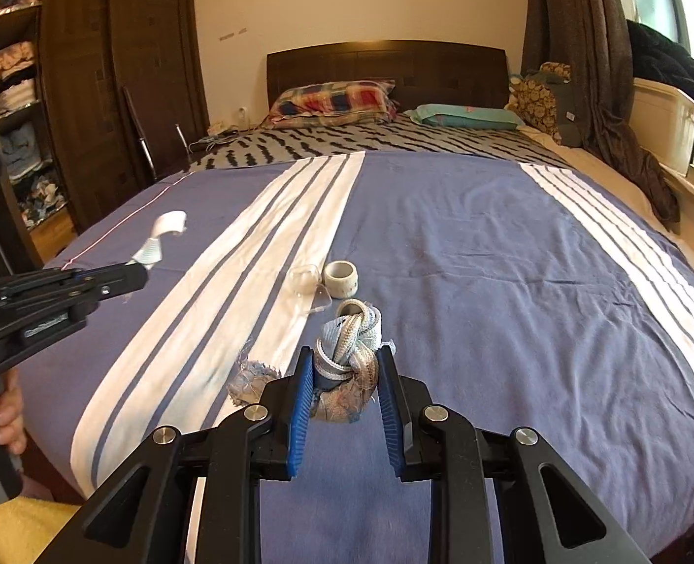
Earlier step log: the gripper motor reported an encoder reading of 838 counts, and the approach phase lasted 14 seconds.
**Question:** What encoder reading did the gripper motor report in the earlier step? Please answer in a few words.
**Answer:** 838 counts

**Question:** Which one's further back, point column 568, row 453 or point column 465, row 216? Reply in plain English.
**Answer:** Ranking point column 568, row 453 and point column 465, row 216 by depth, the farther comes out as point column 465, row 216.

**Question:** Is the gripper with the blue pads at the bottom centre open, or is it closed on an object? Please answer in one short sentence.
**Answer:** The gripper is closed on a knotted rope object.

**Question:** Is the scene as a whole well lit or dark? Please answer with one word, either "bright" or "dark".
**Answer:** Bright

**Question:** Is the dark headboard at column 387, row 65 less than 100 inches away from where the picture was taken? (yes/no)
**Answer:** yes

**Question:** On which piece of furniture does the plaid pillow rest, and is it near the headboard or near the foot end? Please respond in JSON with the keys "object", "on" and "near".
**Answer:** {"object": "plaid pillow", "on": "bed", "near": "headboard"}

